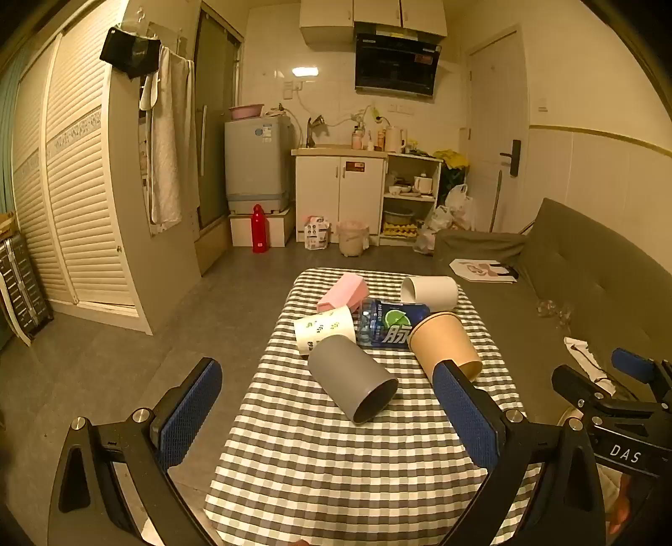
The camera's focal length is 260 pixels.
Distance of the red bottle at column 260, row 229 from the lens? In meters, please.
Answer: About 1.95 meters
distance from camera to the washing machine at column 258, row 157? In meters, please.
Answer: About 1.75 meters
Tell me how far into the scene pixel column 276, row 221 sits, measured from the camera. In meters, please.
Answer: About 2.02 meters
distance from camera to pixel column 278, row 219? In meters, please.
Answer: About 2.00 meters
What's the range from the camera to pixel column 159, row 134? In meters, please.
Answer: About 0.90 meters
